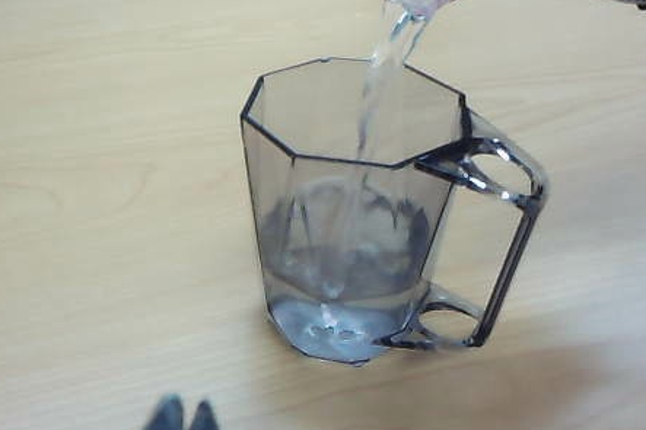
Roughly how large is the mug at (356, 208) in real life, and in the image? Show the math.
Actual size ~ 10.0 cm
Endpoints: (254, 223), (546, 182)
Size in the image = sqrt((546 - 254)**2 + (223 - 182)**2) = 295 px
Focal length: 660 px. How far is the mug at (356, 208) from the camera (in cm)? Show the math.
Distance from the camera = focal length * actual size / size in the image = 660 * 10.0 / 295 = 22.4 cm
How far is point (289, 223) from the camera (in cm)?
23.0
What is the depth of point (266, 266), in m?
0.256
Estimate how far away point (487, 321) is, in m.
0.238
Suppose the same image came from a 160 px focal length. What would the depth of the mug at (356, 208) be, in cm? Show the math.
Distance from the camera = focal length * actual size / size in the image = 160 * 10.0 / 295 = 5.4 cm
